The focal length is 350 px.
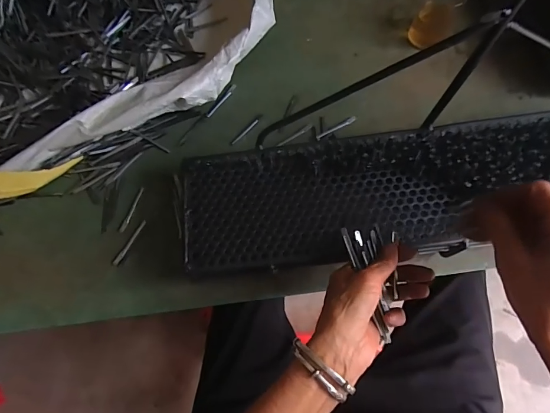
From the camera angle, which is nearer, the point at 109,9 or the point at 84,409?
the point at 109,9

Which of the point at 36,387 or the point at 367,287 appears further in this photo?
the point at 36,387

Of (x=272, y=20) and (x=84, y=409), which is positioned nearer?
(x=272, y=20)

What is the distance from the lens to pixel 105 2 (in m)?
0.579

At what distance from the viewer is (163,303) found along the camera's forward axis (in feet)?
1.454

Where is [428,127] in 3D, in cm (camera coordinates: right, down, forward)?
(18.6, -9.6, 42.6)

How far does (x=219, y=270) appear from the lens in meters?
0.393

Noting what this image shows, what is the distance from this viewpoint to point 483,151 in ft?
1.282

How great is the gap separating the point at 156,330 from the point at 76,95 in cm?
67.8

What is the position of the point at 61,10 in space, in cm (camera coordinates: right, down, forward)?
(-34.9, -32.1, 57.2)

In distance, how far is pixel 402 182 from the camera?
41.1 cm

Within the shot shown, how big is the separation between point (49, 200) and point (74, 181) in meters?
0.044

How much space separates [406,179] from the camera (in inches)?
16.20

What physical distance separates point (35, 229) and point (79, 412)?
0.733 meters

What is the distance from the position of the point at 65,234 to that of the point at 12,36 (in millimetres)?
342

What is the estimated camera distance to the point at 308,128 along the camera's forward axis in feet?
1.665

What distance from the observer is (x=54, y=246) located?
0.482 meters

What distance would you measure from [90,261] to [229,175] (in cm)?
22.7

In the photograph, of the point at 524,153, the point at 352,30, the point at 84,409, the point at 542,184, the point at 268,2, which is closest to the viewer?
the point at 542,184

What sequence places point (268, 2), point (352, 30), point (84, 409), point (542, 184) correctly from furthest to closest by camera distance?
point (84, 409), point (352, 30), point (268, 2), point (542, 184)

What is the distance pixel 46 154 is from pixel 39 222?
0.097 m

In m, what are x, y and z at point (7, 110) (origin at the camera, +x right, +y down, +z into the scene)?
(-0.406, -0.146, 0.532)

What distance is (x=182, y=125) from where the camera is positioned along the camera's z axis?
51.9 cm
